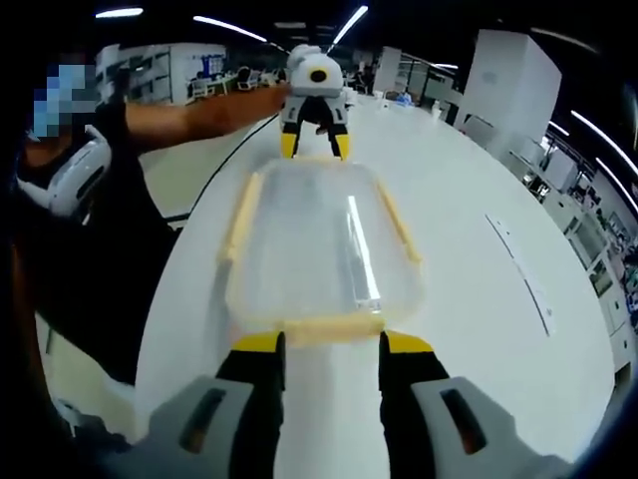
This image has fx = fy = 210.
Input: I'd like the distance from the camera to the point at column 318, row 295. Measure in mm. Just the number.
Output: 195
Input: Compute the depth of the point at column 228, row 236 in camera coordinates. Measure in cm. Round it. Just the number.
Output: 25
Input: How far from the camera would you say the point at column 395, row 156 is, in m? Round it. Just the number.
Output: 0.50
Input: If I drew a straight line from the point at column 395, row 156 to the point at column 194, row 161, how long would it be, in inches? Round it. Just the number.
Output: 96
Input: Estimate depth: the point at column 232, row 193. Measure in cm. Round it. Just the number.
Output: 31
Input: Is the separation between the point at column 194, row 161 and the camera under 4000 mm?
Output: yes
